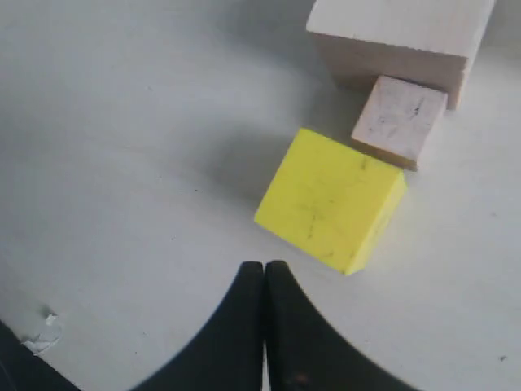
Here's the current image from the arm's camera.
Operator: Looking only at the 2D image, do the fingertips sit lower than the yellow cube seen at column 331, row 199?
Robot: Yes.
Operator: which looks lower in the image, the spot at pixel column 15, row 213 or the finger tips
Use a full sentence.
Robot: The finger tips are lower in the image.
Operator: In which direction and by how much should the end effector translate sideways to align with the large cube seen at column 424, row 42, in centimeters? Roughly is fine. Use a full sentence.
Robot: With respect to the gripper tips, the lateral displacement of the large cube seen at column 424, row 42 is 7cm right.
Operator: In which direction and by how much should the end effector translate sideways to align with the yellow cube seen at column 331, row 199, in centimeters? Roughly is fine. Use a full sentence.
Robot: With respect to the gripper tips, the lateral displacement of the yellow cube seen at column 331, row 199 is 4cm right.
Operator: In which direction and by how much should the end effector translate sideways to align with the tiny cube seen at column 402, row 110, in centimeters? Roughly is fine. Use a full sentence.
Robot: With respect to the gripper tips, the lateral displacement of the tiny cube seen at column 402, row 110 is 8cm right.
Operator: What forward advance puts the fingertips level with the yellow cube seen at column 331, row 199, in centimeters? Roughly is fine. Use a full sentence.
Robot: In the pointing direction, the distance still to close between the jaws and the yellow cube seen at column 331, row 199 is 9cm.
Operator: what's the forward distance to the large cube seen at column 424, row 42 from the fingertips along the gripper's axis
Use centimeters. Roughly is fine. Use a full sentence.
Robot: Along where the gripper points, the separation between its tips and the large cube seen at column 424, row 42 is 9cm.
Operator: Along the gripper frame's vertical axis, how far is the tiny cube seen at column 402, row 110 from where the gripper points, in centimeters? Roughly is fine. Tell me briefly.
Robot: Move 3cm up.
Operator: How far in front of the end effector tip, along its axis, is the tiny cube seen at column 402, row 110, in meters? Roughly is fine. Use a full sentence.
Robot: In the gripper's forward direction, the gap from the tips to the tiny cube seen at column 402, row 110 measures 0.12m.
